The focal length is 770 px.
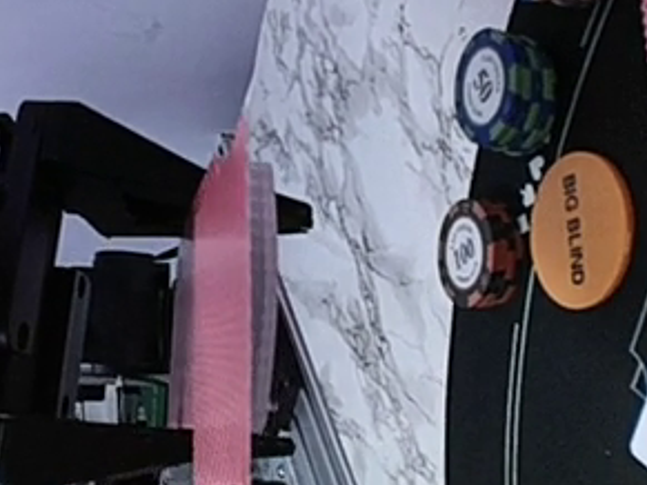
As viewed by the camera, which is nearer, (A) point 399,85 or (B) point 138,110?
(A) point 399,85

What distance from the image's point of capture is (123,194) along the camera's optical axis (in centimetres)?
21.6

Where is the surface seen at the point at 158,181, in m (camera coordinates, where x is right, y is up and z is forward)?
(-0.045, 0.017, 0.209)

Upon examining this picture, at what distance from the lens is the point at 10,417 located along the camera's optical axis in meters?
0.178

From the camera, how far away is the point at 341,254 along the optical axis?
17.25 inches

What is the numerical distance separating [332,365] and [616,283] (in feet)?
0.812

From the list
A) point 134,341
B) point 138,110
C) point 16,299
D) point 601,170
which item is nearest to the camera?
point 16,299

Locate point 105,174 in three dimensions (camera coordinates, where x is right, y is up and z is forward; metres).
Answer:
(-0.060, 0.018, 0.204)

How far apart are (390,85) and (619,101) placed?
0.175m

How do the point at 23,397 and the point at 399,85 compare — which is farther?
the point at 399,85

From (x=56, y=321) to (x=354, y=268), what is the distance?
21.6 cm

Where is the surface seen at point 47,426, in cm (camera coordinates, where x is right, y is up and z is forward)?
(-6.8, -4.8, 18.2)

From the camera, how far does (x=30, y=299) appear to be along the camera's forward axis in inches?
7.82

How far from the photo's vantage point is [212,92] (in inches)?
28.11

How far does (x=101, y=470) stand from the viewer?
18.5 centimetres

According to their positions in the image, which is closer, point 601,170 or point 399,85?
point 601,170

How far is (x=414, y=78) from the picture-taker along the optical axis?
1.165ft

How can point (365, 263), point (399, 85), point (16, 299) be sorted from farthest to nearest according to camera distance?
point (365, 263)
point (399, 85)
point (16, 299)

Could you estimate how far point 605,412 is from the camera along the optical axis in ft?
0.731

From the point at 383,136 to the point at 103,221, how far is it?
0.185m

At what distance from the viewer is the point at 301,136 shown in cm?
51.3

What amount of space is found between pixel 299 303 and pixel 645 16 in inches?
13.30

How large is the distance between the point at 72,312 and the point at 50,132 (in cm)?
6.5
